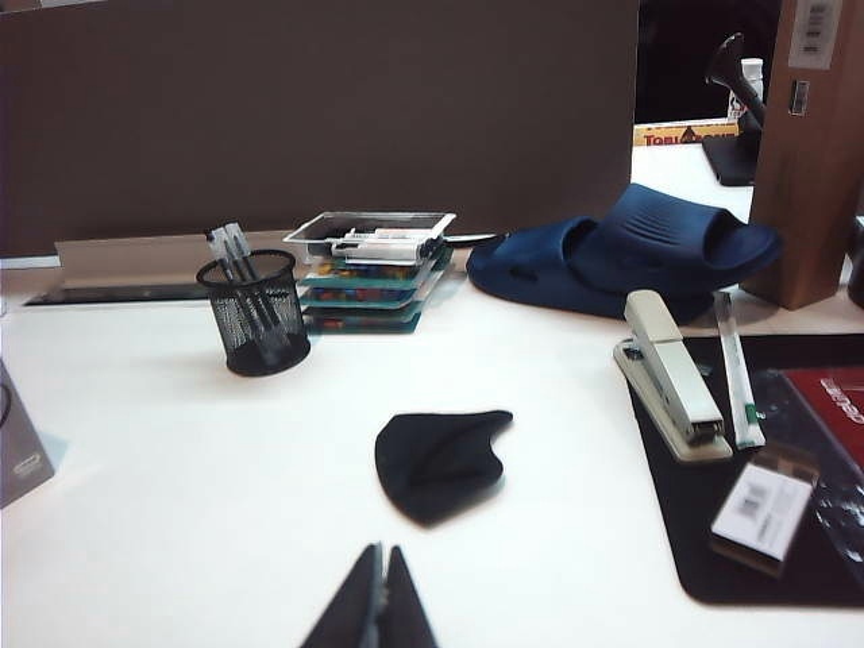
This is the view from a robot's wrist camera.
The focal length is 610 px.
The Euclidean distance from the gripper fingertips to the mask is 354 millimetres.
